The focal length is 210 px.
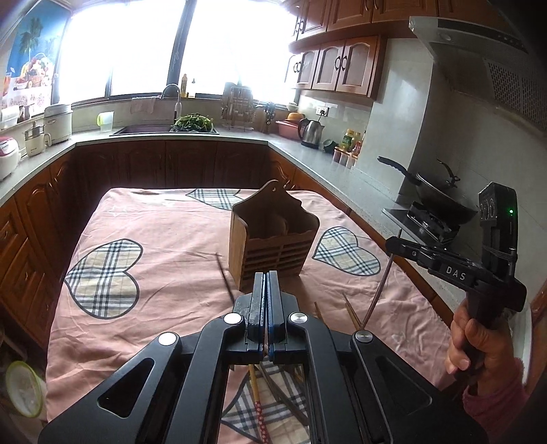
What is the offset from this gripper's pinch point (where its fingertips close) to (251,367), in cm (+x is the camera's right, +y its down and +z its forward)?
(-1.7, 17.2, 12.3)

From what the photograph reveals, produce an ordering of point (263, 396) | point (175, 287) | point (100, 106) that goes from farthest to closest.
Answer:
point (100, 106)
point (175, 287)
point (263, 396)

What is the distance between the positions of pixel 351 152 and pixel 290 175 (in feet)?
1.59

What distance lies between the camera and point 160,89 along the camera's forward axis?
1553 mm

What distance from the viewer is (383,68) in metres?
0.77

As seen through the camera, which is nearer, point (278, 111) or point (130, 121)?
point (130, 121)

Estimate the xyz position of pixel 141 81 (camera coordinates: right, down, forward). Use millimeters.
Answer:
(-1168, -1372, 1430)

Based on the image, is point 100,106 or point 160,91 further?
point 160,91

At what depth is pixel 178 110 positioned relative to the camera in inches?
57.90

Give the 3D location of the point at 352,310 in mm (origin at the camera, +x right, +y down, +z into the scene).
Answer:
(178, 172, 368)

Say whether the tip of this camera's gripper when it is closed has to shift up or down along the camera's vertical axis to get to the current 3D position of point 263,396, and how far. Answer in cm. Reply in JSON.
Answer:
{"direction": "down", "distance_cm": 20.1}

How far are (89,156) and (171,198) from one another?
1.08m

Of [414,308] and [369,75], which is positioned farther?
[369,75]

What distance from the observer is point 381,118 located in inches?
34.95

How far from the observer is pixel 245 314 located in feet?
0.27

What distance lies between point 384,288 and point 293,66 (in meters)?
1.91

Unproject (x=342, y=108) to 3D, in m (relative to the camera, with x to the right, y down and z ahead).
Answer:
(0.644, -0.938, 1.448)

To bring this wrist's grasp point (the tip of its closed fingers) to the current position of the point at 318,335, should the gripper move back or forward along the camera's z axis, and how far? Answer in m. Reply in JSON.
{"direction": "back", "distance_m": 0.065}

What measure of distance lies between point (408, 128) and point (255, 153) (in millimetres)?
1045

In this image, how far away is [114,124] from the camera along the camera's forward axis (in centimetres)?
139.0

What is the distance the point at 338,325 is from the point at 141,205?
1.938 feet

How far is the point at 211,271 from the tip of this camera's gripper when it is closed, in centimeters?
29.8

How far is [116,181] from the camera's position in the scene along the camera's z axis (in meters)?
1.22

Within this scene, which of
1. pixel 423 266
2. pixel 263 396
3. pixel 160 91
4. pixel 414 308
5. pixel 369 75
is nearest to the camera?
pixel 423 266

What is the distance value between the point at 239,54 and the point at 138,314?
7.421 feet

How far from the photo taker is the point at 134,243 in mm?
414

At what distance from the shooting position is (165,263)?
1.277 ft
